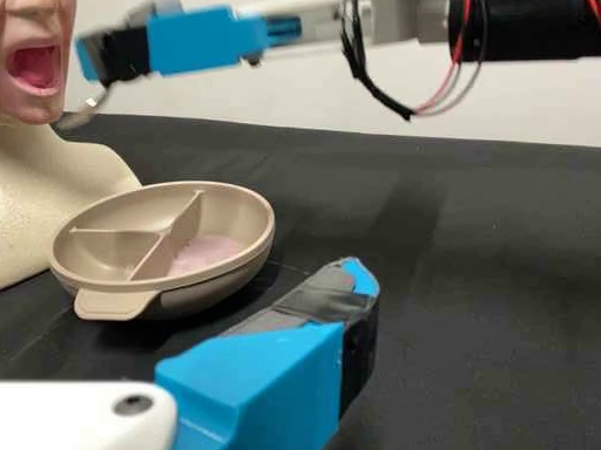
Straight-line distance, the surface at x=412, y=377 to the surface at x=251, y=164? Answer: around 32.2 cm
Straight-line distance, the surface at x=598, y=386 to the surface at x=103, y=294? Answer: around 27.4 cm
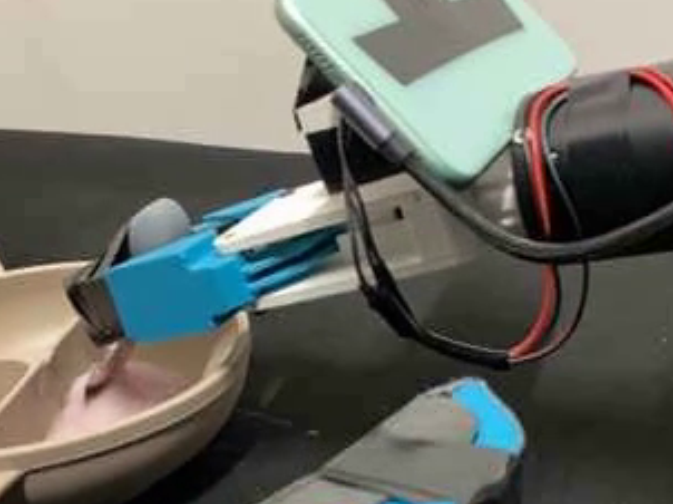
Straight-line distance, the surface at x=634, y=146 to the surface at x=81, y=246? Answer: around 34.9 cm
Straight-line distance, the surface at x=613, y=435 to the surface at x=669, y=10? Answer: around 32.7 cm
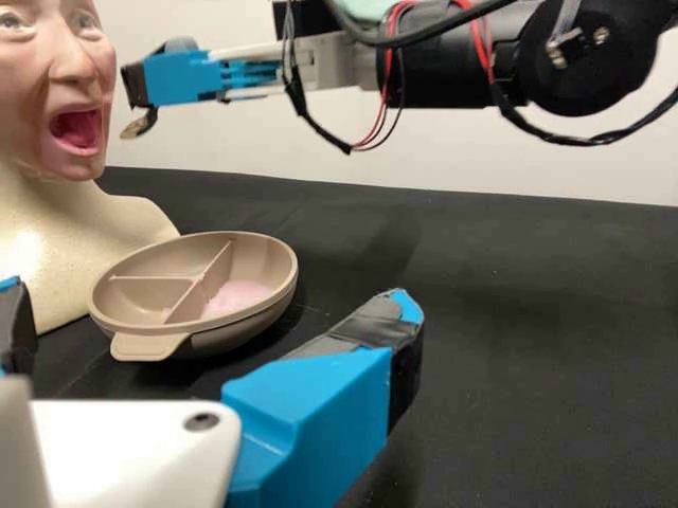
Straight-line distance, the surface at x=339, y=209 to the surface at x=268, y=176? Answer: around 17.2 cm
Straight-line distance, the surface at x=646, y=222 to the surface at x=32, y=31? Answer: around 56.1 cm
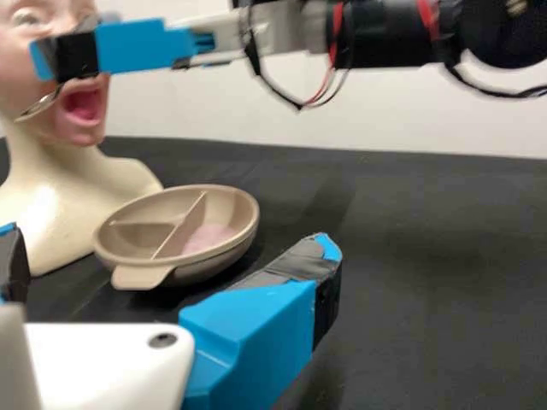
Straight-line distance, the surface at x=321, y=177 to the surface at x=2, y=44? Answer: around 36.8 cm
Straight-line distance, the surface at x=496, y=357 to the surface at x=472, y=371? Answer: around 2.2 cm
